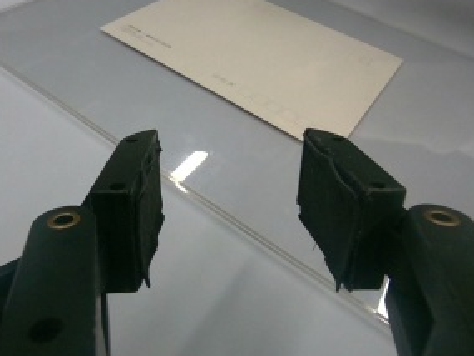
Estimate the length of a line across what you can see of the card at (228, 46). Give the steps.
Real size ≈ 19.0 cm
Edges: (139, 8), (370, 107)
Size in the image = √((370 - 139)² + (107 - 8)²) = 251 px
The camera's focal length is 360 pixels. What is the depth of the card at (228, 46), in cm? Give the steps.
Depth = focal length · real size / size in the image = 360 · 19.0 / 251 = 27.3 cm
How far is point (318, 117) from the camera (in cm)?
22.3
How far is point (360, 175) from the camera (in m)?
0.082
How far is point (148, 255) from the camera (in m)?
0.090
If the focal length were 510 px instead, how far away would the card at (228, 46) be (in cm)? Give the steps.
Depth = focal length · real size / size in the image = 510 · 19.0 / 251 = 38.6 cm
